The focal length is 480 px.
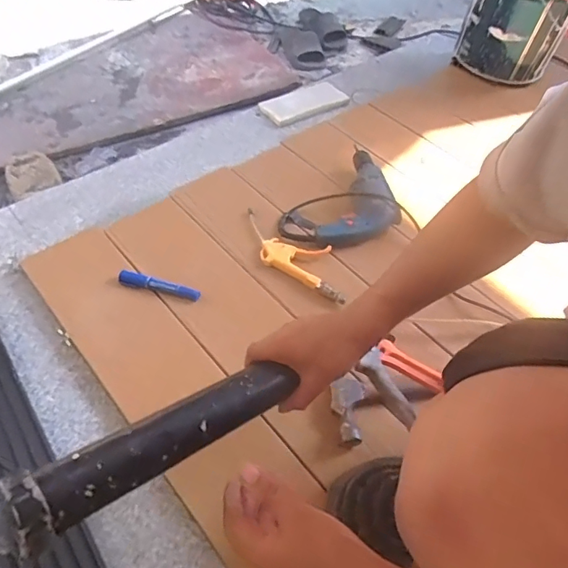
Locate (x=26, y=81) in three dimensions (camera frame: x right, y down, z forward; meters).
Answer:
(-0.699, -0.553, 1.301)

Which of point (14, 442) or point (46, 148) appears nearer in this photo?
point (14, 442)

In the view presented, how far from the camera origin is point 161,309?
0.826 metres

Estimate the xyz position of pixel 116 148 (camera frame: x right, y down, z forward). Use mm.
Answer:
(-417, -339, 1193)

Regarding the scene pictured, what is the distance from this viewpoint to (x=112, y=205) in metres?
0.986

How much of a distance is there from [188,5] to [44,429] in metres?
1.472

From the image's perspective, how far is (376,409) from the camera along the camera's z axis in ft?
2.298

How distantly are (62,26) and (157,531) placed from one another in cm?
161.2

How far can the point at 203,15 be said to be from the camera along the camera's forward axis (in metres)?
1.561

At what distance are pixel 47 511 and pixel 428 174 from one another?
96.2 centimetres

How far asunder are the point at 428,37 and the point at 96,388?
1.511 metres

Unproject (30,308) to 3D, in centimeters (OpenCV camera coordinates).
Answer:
(-42.5, 4.0, 82.2)

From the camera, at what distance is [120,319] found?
80.2cm

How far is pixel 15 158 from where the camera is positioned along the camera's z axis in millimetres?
1106

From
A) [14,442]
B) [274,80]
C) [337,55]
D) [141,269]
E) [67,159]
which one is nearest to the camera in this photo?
[14,442]

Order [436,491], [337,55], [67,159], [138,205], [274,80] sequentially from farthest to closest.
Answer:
[337,55]
[274,80]
[67,159]
[138,205]
[436,491]

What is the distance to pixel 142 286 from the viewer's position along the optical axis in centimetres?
82.7

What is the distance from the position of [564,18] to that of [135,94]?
112.9 centimetres

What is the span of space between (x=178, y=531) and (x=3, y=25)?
1654 mm

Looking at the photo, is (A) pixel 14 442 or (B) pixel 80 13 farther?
(B) pixel 80 13

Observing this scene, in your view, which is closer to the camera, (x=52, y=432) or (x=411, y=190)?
(x=52, y=432)

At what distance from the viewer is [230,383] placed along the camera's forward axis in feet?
1.658

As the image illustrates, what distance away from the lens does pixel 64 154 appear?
45.34 inches
